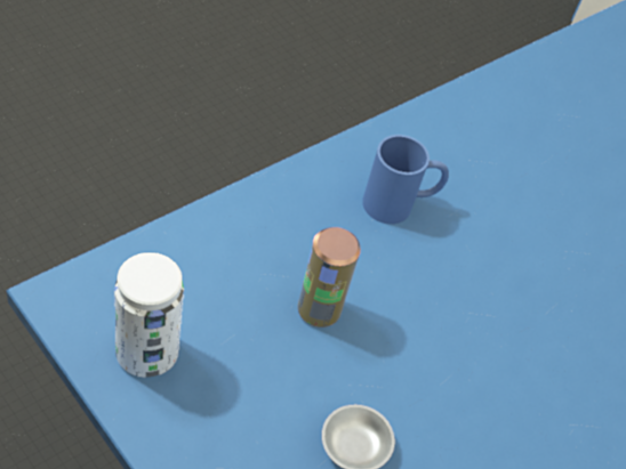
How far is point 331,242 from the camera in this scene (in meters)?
1.114

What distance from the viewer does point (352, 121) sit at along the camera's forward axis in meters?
2.379

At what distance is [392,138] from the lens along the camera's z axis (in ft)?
4.190

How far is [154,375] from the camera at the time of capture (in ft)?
3.692

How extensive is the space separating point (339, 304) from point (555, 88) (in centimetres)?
57.8

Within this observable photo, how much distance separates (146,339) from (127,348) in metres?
0.037

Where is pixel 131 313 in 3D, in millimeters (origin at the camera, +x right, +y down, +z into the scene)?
(-182, 79, 1028)

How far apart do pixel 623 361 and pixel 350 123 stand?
124.3cm

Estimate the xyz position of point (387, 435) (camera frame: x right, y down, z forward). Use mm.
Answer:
(82, 221, 1111)

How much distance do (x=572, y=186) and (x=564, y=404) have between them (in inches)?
13.94

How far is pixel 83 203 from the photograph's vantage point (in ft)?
6.940

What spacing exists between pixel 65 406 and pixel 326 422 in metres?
0.867

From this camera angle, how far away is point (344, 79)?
2.462m

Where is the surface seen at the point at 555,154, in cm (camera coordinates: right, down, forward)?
(34.8, -11.5, 144.3)

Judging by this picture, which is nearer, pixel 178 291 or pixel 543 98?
pixel 178 291

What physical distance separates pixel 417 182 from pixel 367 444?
0.339 meters

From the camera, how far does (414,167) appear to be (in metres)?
1.305

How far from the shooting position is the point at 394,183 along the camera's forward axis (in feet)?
4.115

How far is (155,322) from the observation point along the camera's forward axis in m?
1.038
